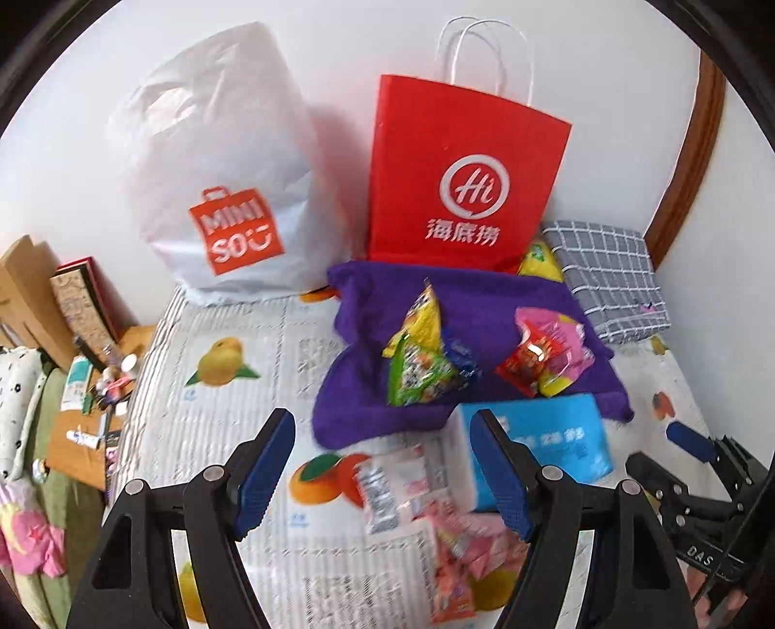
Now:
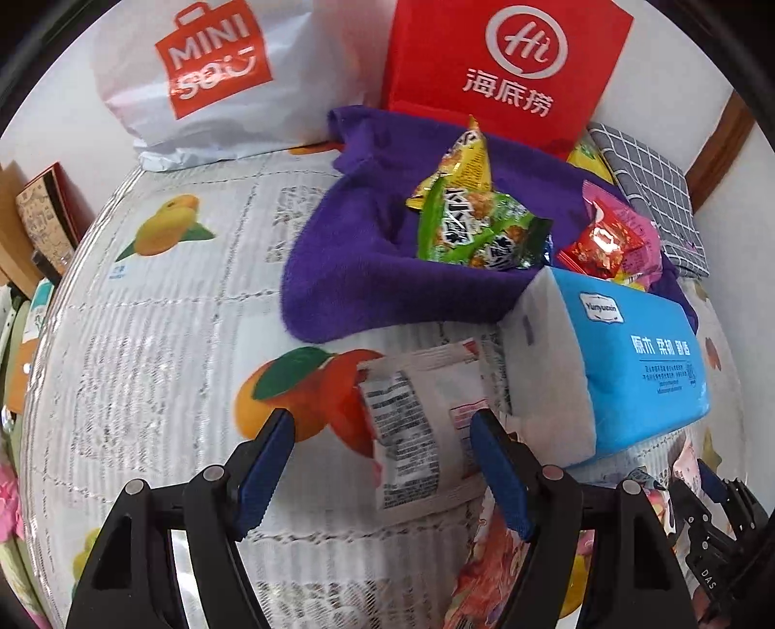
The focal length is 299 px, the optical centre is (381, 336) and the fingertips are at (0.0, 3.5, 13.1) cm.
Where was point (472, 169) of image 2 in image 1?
[426, 324]
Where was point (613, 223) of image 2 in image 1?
[538, 340]
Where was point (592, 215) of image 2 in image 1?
[520, 336]
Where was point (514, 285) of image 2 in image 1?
[444, 413]
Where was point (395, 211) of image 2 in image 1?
[375, 359]
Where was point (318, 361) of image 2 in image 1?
[334, 461]
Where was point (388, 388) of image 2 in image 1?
[372, 474]
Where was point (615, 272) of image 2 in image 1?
[539, 375]
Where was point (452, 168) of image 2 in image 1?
[412, 326]
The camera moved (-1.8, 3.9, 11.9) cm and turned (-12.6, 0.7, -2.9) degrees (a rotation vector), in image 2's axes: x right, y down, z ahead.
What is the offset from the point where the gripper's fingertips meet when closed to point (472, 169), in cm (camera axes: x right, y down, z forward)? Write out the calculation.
Same point in image 1: (426, 324)
Lens distortion: too large to triangulate
Estimated depth ≈ 17.1 cm
Right of the camera ≈ 6.2 cm
Down from the camera ≈ -11.3 cm
Offset = (right, down, depth) − fingertips = (6.2, -11.3, 17.1) − (0.0, 3.5, 13.1) = (6.2, -14.8, 4.0) cm
Between the fingers? no
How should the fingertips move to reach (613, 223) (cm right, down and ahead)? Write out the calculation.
Same point in image 1: (538, 340)
Lens distortion: too large to triangulate
Estimated depth ≈ 17.1 cm
Right of the camera ≈ 18.6 cm
Down from the camera ≈ -9.0 cm
Offset = (right, down, depth) − fingertips = (18.6, -9.0, 17.1) − (0.0, 3.5, 13.1) = (18.6, -12.5, 4.0) cm
Between the fingers? no
